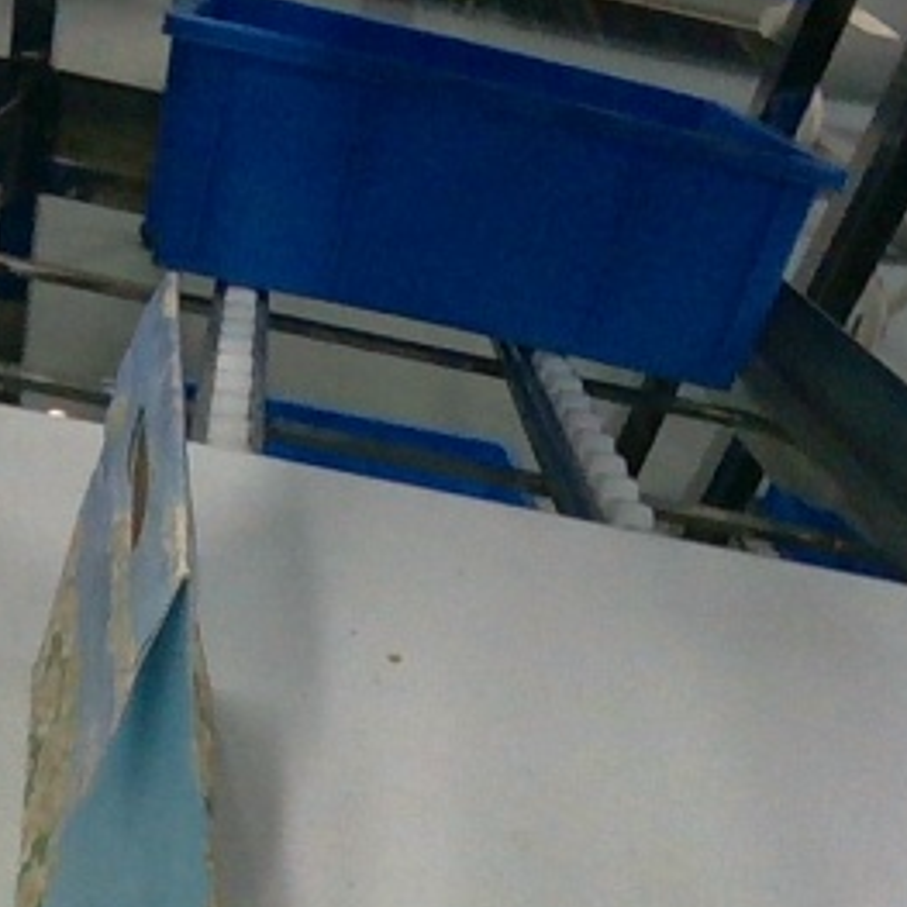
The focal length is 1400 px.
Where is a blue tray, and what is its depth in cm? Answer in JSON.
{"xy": [370, 163], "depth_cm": 92.8}
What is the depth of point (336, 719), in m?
0.482
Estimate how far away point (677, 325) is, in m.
0.978
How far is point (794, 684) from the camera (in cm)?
55.0
